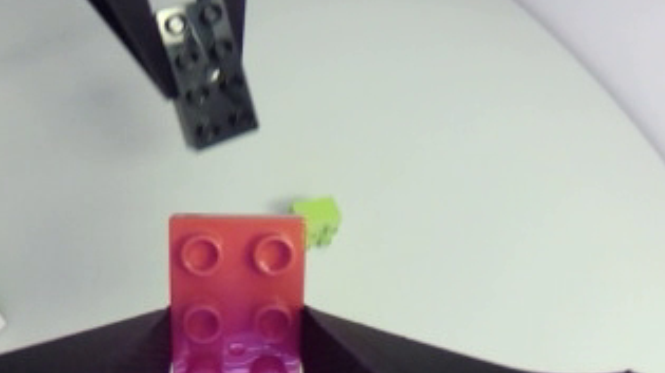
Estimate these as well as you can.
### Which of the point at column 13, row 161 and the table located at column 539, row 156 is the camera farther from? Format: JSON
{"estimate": "table located at column 539, row 156"}

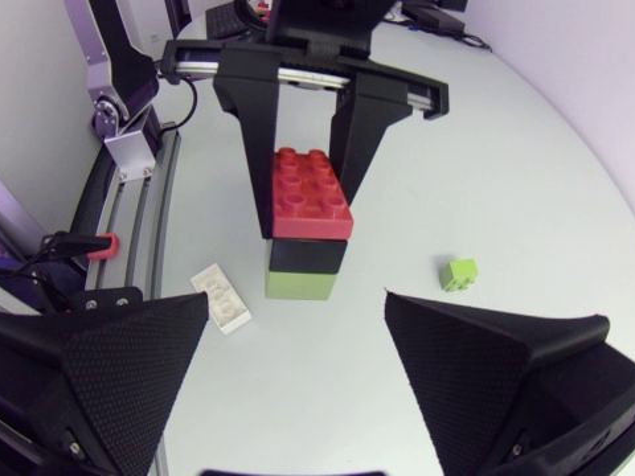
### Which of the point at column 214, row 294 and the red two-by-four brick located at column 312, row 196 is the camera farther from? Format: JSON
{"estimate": "point at column 214, row 294"}

